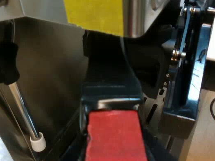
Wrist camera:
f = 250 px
Operator: I want to know how far the espresso machine @ 49,83 is from the camera. Report lengths in cm. Just the number.
Robot: 23.8
Operator: What depth does the camera see the steam wand @ 25,112 at, in cm? Just the number.
Robot: 20.5
Operator: Measure the straight-line distance from the steam wand @ 25,112 to the espresso machine @ 49,83. Report lengths in cm. Just the number.
Robot: 4.2
Operator: Distance of pixel 11,23 from camera < 8 centimeters?
Robot: no
Operator: For this image, determine the depth of pixel 43,95. Report lengths in cm. Just the number.
Robot: 23.3
